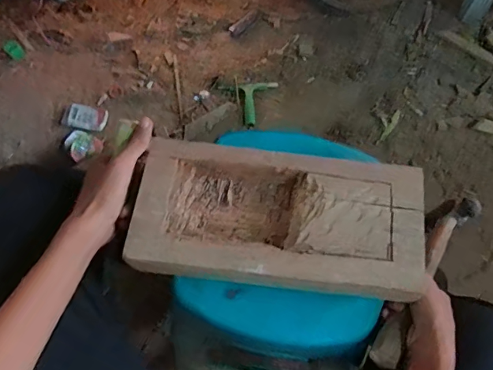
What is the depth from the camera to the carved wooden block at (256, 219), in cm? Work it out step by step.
Edge pixels: (133, 204), (424, 237)
Physical span across the line of sight ≈ 30.2 cm
Apparent span = √((424 − 133)² + (237 − 204)²) = 293 px
Focal length ≈ 440 px
Depth = focal length × physical span / apparent span = 440 × 30.2 / 293 = 45.4 cm
